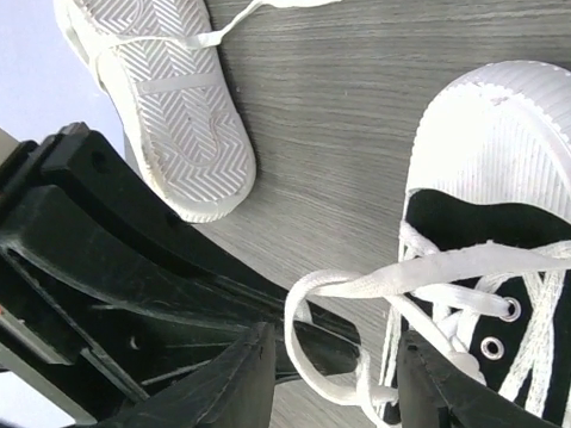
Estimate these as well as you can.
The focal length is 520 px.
Operator: From the camera's view, which side of the gripper is the white ribbed sole seen at (522, 137) on, left or right?
Robot: Right.
Operator: If a waterline drawn on the image rose steadily from its bottom edge, which of the shoe seen at (526, 270) or the white ribbed sole seen at (522, 137) would it reach last?
Robot: The white ribbed sole.
Operator: If the white ribbed sole seen at (522, 137) were slid straight up to the top edge of the photo, would it still be in the right half?
Robot: Yes.
Operator: If grasping right here misses the shoe seen at (526, 270), should the retry be further to the left or right in the camera view?
Robot: Right.
